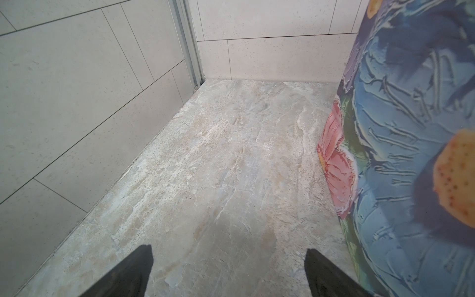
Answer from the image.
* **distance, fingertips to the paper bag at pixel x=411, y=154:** 115 mm
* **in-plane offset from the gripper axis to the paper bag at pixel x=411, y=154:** 102 mm to the right, 48 mm up
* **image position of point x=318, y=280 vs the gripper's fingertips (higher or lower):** lower
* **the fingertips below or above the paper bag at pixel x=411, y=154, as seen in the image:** below
